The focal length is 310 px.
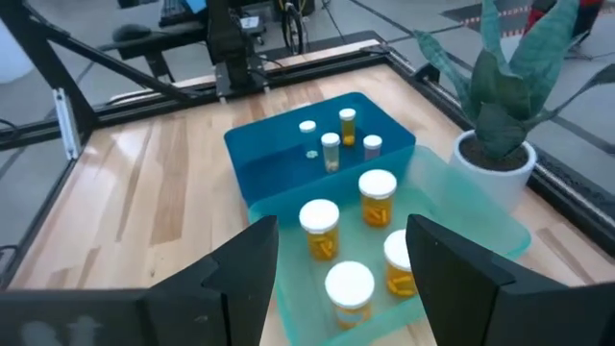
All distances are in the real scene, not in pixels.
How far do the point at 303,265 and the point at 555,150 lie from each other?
2.281 meters

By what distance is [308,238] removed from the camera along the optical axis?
36.3cm

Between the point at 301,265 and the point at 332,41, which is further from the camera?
the point at 332,41

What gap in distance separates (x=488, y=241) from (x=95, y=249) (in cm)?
53.4

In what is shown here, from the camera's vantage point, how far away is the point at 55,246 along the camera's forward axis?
461 mm

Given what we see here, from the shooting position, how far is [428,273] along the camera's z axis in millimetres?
87

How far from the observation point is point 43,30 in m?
0.589

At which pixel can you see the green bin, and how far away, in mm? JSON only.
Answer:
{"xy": [471, 203], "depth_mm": 378}

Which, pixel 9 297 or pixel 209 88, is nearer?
pixel 9 297

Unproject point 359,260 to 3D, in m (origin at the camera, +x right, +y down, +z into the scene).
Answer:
(0.059, 0.104, 0.381)

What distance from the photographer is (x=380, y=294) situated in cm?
34.5

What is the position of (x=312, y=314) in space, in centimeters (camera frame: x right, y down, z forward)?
(0.1, 15.2, 33.8)

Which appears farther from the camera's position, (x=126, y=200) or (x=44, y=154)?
(x=44, y=154)

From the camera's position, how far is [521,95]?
0.291 metres

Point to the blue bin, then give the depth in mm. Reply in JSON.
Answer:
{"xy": [280, 183], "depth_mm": 507}

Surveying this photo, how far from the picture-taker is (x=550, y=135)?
6.905 feet

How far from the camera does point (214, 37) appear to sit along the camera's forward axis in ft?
2.152

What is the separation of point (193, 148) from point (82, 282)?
30.0 cm

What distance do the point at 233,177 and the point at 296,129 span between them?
0.139 meters
